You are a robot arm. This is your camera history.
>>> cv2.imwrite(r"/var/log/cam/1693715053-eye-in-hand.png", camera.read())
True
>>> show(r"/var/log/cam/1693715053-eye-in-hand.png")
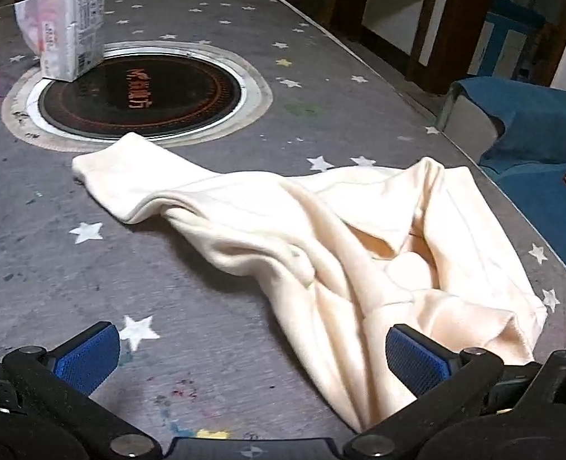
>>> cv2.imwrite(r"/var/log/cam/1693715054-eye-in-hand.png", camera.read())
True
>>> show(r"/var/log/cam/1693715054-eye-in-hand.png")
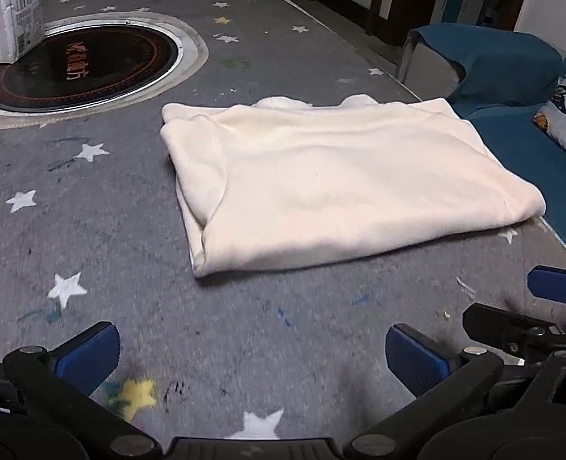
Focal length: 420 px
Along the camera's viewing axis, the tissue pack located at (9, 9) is 35 cm out.
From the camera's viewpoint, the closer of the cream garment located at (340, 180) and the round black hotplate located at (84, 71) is the cream garment.
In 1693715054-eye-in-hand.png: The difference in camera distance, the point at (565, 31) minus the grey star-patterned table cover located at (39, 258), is 110 cm.
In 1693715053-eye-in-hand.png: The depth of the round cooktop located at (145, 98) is 44 cm.
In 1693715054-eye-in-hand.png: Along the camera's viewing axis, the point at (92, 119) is 32 cm out.
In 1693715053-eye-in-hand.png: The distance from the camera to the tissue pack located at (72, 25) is 40 cm.
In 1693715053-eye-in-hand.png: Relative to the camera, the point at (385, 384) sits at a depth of 20 cm.
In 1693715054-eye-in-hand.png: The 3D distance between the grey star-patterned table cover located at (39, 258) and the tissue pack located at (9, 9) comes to 35 cm.
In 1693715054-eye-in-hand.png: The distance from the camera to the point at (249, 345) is 21 cm.
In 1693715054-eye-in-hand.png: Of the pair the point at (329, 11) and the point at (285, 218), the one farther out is the point at (329, 11).
